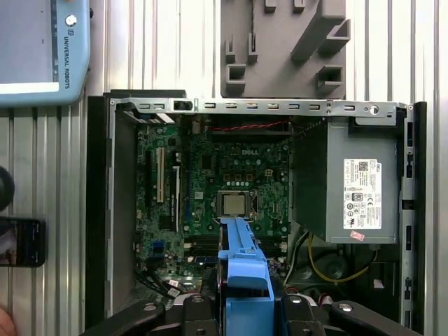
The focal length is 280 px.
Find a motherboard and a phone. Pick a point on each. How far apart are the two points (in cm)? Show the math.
Motherboard: at (198, 178), depth: about 44.3 cm
Phone: at (22, 234), depth: about 44.5 cm
Gap in the image plane: about 30.1 cm
Depth gap = 44.5 - 44.3 = 0.2 cm
Distance = sqrt(gap in the image plane^2 + depth gap^2) = sqrt(30.1^2 + 0.2^2) = 30.1 cm
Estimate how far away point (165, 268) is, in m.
0.44
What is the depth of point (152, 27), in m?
0.46
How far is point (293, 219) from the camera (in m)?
0.44
